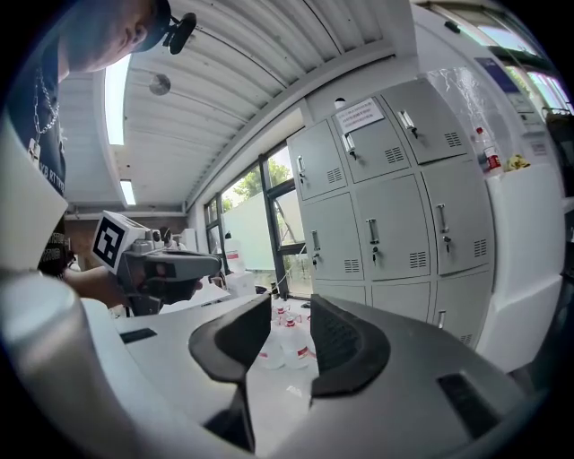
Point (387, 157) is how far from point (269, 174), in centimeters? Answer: 177.9
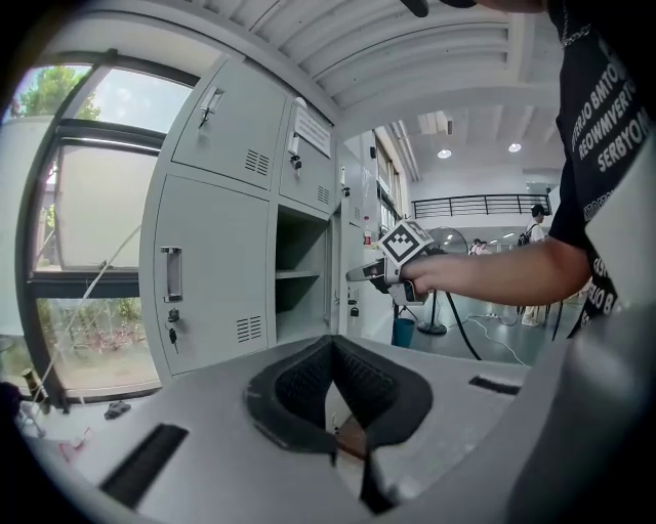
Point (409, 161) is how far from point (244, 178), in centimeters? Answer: 663.9
